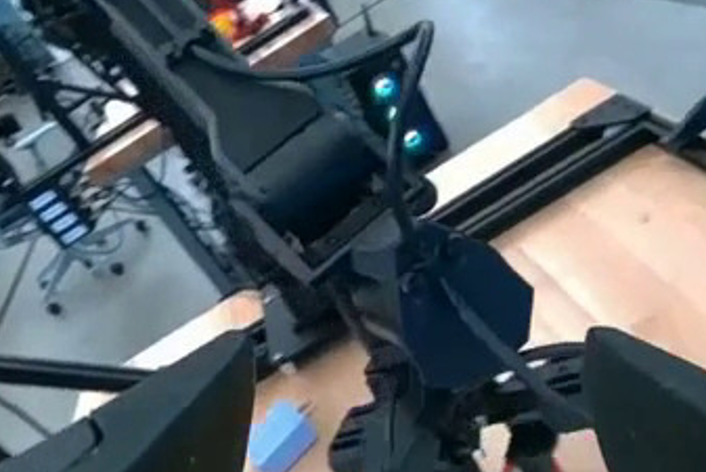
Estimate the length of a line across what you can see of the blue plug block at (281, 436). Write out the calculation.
Physical span ≈ 5.8 cm
Opposite edges: (255, 467), (303, 412)
Span in pixels = sqrt((303 - 255)^2 + (467 - 412)^2) = 73 px
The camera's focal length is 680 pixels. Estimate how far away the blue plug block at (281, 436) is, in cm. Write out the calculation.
Distance from the camera = focal length * physical span / span in pixels = 680 * 5.8 / 73 = 54.0 cm
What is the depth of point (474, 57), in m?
3.320
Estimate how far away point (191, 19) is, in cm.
37.4
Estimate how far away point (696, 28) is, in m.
2.502
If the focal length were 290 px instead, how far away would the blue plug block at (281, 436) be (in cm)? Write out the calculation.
Distance from the camera = focal length * physical span / span in pixels = 290 * 5.8 / 73 = 23.0 cm
